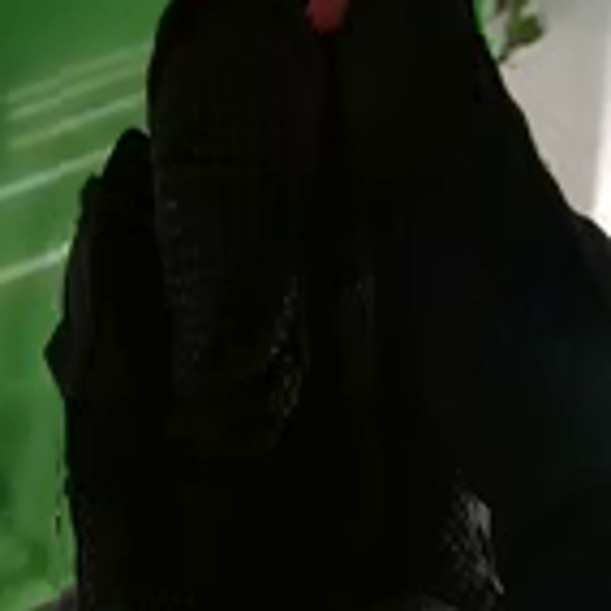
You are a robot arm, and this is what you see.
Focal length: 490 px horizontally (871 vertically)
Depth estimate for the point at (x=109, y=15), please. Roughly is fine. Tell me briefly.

Depth: 1.09 meters.

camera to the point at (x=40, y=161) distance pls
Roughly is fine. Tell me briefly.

Roughly 1.09 meters from the viewpoint.

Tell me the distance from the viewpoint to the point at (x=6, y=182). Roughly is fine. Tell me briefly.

Estimated at 1.07 meters.

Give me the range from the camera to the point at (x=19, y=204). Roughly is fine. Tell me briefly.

Somewhere near 1.09 meters.

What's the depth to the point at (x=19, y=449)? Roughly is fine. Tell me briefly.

Somewhere near 1.19 meters.

